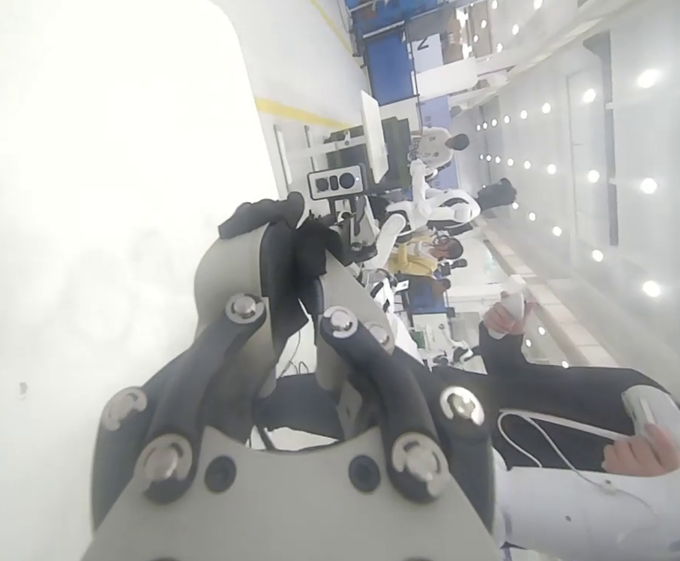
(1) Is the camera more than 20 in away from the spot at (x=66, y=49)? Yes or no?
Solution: No.
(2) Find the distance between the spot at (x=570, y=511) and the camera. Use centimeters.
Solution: 45.1 cm.
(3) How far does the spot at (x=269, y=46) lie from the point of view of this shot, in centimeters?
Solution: 219.8 cm.
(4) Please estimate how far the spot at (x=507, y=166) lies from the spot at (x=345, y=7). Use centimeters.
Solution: 413.2 cm.
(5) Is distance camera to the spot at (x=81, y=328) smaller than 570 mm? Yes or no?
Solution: Yes.
